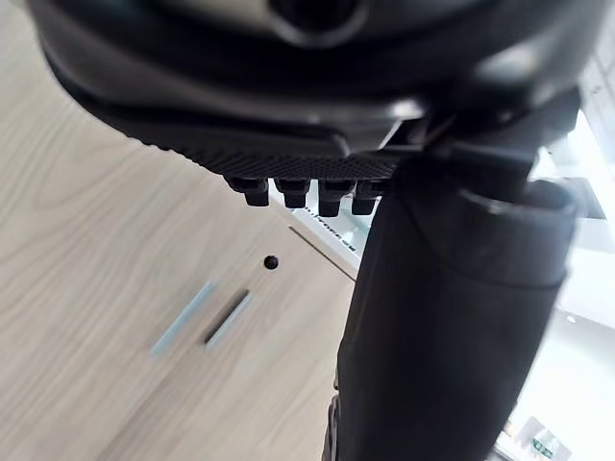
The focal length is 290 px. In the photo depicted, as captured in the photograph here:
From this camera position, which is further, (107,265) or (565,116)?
(107,265)

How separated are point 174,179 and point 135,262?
4.58 inches

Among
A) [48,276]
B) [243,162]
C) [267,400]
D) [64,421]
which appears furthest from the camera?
[267,400]

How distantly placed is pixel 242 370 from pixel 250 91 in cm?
48.0

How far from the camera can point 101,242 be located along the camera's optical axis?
344 millimetres

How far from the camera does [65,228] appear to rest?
0.33m

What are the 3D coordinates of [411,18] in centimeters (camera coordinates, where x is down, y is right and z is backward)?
(-2.9, 1.2, -3.6)

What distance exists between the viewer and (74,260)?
336 mm

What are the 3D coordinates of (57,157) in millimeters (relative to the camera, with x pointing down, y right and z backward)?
(-95, -282, -307)

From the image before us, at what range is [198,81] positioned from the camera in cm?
4.3

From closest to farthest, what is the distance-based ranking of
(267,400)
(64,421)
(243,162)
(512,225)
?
(512,225), (243,162), (64,421), (267,400)

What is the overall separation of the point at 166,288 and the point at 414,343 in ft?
1.33

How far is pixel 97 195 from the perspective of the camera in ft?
1.09

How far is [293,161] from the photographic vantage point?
0.06 meters

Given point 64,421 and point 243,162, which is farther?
point 64,421

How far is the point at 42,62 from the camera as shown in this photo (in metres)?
0.29

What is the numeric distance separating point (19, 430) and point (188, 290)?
277mm

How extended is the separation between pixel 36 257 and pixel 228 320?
23.3 cm

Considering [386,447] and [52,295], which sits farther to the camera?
[52,295]

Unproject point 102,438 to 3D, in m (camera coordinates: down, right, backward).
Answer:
(0.271, -0.305, -0.399)

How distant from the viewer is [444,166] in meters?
0.05

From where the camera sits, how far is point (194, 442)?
1.494ft

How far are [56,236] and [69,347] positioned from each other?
14.1 cm
